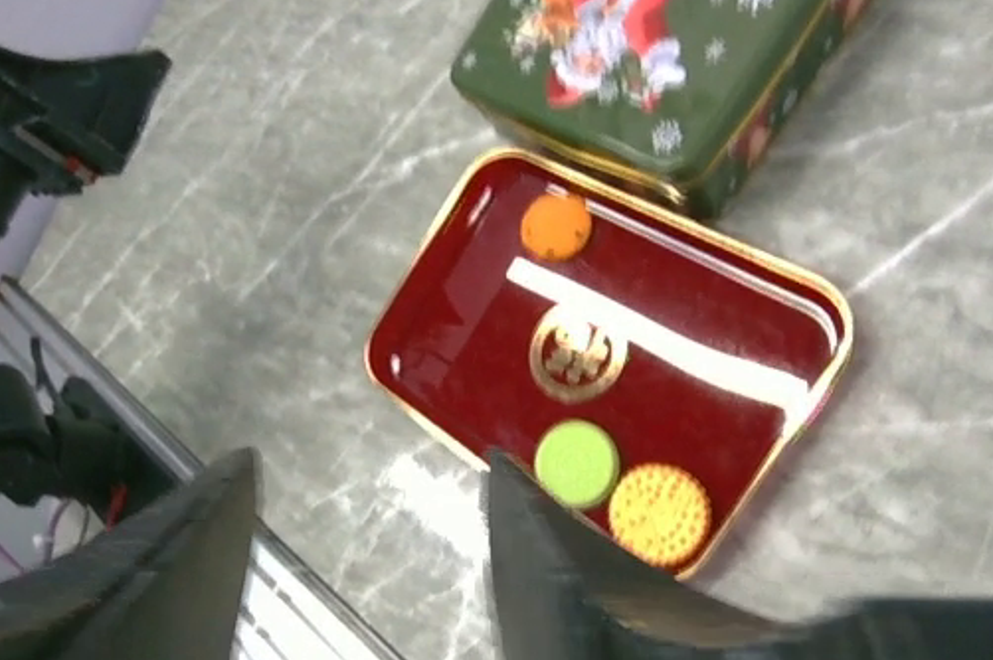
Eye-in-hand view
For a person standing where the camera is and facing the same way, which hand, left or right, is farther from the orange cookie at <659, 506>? left
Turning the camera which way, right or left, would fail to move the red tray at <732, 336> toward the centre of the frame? left
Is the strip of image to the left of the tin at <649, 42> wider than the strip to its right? yes
